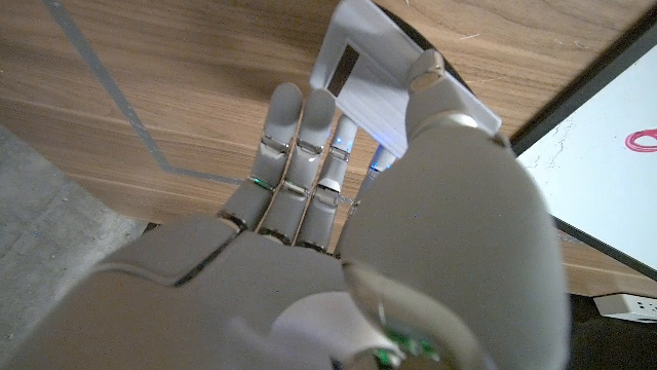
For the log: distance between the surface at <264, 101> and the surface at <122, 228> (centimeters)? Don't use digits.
fifty-nine centimetres
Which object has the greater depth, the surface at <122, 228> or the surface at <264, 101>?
the surface at <122, 228>
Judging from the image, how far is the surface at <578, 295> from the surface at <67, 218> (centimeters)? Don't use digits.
one hundred twenty-eight centimetres
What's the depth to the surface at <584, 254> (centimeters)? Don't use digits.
forty-seven centimetres
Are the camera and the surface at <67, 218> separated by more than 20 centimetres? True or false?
true
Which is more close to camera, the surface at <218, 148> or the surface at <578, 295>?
the surface at <218, 148>
